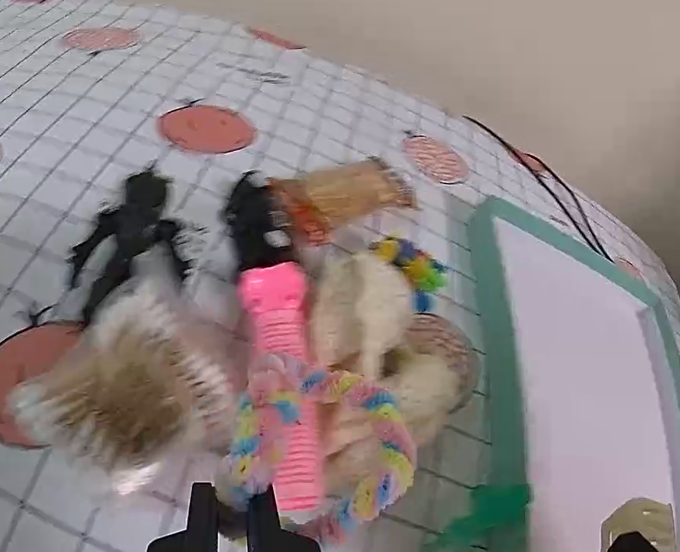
Q: Looking at this photo, what's the depth of the surface at (x=559, y=44)? Tell me briefly.
A: Its depth is about 45.6 cm.
Q: Check the photo: how much farther is the surface at (x=447, y=166) than the surface at (x=559, y=404)? Tell me briefly.
A: The surface at (x=447, y=166) is farther by 12.7 cm.
Q: does the camera sit more than 12 cm from the surface at (x=68, y=274)
Reply YES or NO.
A: YES
Q: Kindly provide the distance between the surface at (x=133, y=525) and the surface at (x=447, y=166). Tell me briefly.
A: I'd say 37.0 cm.
Q: How much distance separates the camera from the surface at (x=71, y=480)? Tell me briefly.
A: 15.5 cm.
Q: Is the gap between the camera and the surface at (x=133, y=525) smaller than 9.8 cm? Reply YES or NO.
A: NO
Q: What is the true 3D distance from the surface at (x=559, y=44) to the surface at (x=559, y=404)? Tell me briefly.
A: That's roughly 39.8 cm.
Q: What is the distance between the camera and the surface at (x=75, y=441)? Tell me briefly.
A: The camera is 14.1 cm from the surface at (x=75, y=441).
